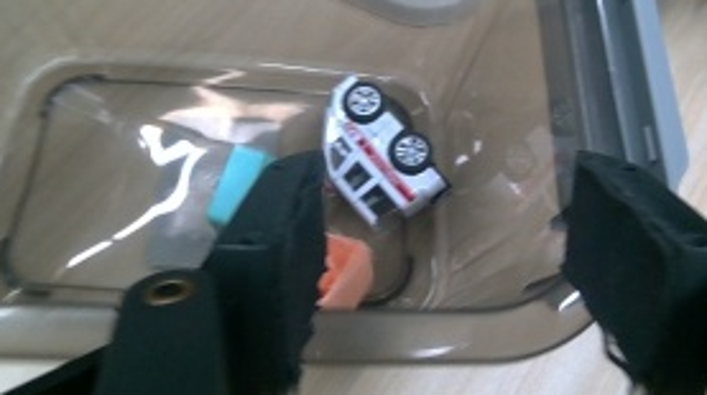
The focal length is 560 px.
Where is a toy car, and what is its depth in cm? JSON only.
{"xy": [384, 151], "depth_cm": 21.9}
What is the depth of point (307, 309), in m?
0.10
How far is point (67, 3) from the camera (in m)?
0.28
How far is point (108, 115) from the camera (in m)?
0.26
